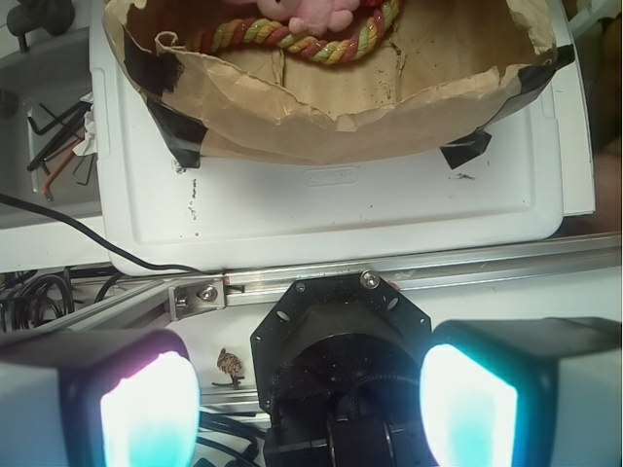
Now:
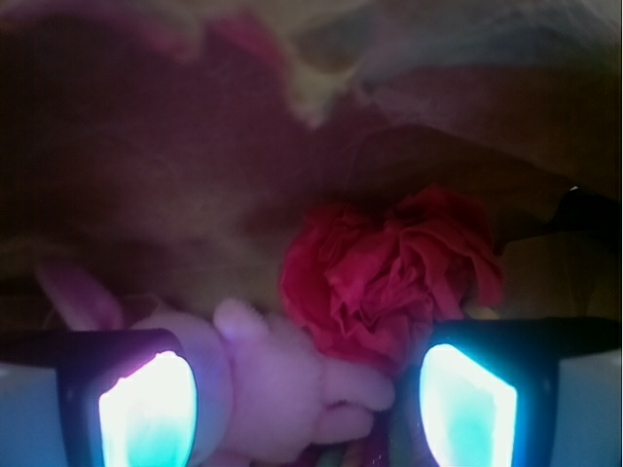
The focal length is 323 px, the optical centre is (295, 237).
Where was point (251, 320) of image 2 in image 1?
out of view
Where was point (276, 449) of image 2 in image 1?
[315, 19]
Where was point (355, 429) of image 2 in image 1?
[344, 20]
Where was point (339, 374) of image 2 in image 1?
out of view
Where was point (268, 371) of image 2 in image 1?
out of view
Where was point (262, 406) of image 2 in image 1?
out of view
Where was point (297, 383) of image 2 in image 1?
out of view
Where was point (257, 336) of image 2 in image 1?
out of view
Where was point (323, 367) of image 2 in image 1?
out of view
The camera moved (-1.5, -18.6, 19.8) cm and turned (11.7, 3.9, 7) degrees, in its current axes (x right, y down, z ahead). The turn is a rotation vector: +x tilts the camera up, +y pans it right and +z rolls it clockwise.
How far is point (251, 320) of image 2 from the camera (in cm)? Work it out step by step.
Same point in image 1: out of view, so can't triangulate
Estimated depth ≈ 9.4 cm
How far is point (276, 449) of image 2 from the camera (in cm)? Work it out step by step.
Same point in image 1: (315, 19)
Lens distortion: too large to triangulate
Estimated depth ≈ 9.1 cm
